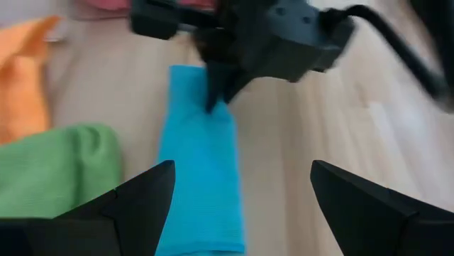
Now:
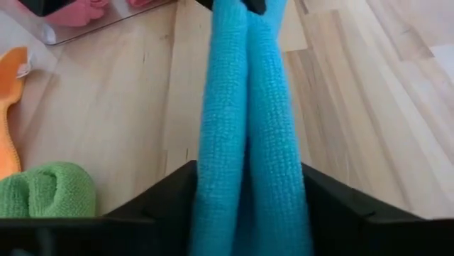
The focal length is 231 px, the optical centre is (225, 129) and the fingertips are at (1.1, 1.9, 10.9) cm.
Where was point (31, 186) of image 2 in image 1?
[82, 138]
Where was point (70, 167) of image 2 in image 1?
[109, 129]
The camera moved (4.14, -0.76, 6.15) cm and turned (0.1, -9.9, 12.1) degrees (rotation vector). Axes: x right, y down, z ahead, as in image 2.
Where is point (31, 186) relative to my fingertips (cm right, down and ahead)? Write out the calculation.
In image 1: (82, 138)
Lens distortion: small
With the camera's turn undone = (82, 138) rotated by (-0.1, 9.9, -12.1) degrees = (137, 161)
Disparity in x = 137 - 31 = 106 px
Pixels from centre = 137 - 225 = -88 px
Depth = (focal length * move right - pixels from centre * move ahead) / disparity = (231 * 4.14 - (-88) * 6.15) / 106 = (956.34 - (-541.2)) / 106 = 1497.54 / 106 = 14.1 cm
Right of the camera ~ -12.0 cm
Down from the camera ~ 3.5 cm
From the fingertips = (right, down, depth) - fingertips = (-12.0, 3.5, 14.1) - (1.1, 1.9, 10.9) = (-13.1, 1.6, 3.2) cm
Would the fingertips close on that exact spot? no
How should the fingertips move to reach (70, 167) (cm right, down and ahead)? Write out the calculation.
In image 1: (109, 129)
Lens distortion: small
With the camera's turn undone = (109, 129) rotated by (-0.1, 9.9, -12.1) degrees = (158, 148)
Disparity in x = 158 - 70 = 88 px
Pixels from centre = 158 - 225 = -67 px
Depth = (focal length * move right - pixels from centre * move ahead) / disparity = (231 * 4.14 - (-67) * 6.15) / 88 = (956.34 - (-412.05)) / 88 = 1368.39 / 88 = 15.5 cm
Right of the camera = (x - centre x) * depth / focal length = (70 - 225) * 15.5 / 231 = -10.4 cm
Down from the camera = (y - centre y) * depth / focal length = (167 - 129) * 15.5 / 231 = 2.5 cm
From the fingertips = (right, down, depth) - fingertips = (-10.4, 2.5, 15.5) - (1.1, 1.9, 10.9) = (-11.5, 0.6, 4.6) cm
Would the fingertips close on that exact spot? no
